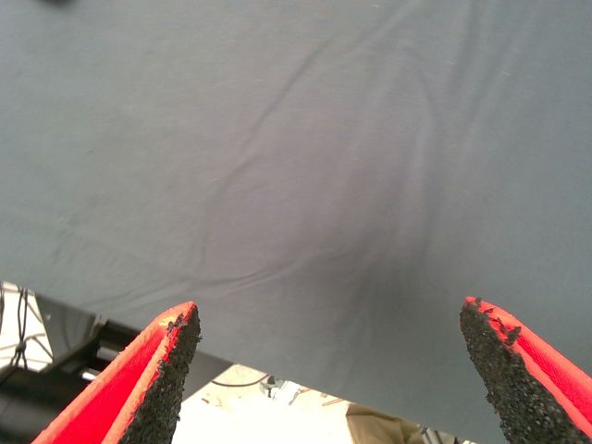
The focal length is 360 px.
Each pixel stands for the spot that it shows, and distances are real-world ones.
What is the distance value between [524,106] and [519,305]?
0.191 metres

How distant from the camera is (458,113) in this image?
31.4 cm

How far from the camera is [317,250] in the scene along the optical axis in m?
0.333

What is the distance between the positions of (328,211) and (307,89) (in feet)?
0.356

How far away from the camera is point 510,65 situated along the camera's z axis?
30.8cm

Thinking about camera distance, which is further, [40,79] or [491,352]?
[40,79]

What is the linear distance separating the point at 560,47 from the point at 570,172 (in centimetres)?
11.0

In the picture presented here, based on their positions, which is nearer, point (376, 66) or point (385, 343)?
point (376, 66)

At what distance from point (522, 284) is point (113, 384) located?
1.238 feet

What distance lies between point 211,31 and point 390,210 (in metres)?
0.218

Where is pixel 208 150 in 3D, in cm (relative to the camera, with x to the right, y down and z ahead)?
(-8.2, -5.8, 31.1)

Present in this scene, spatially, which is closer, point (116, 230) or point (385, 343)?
point (116, 230)

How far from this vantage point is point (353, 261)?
33.6cm

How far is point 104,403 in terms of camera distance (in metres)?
0.064

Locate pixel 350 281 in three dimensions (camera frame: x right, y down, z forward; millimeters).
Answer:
(46, 62, 340)

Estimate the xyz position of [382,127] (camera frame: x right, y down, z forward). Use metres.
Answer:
(0.071, -0.079, 0.313)

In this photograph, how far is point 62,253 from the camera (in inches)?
12.81

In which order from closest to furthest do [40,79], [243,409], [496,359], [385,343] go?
[496,359] < [40,79] < [385,343] < [243,409]

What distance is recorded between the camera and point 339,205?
32.5 centimetres

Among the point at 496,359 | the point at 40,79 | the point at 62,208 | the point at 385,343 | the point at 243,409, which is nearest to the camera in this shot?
the point at 496,359

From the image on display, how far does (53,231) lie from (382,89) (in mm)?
322

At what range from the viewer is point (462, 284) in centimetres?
34.4

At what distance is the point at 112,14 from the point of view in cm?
28.6
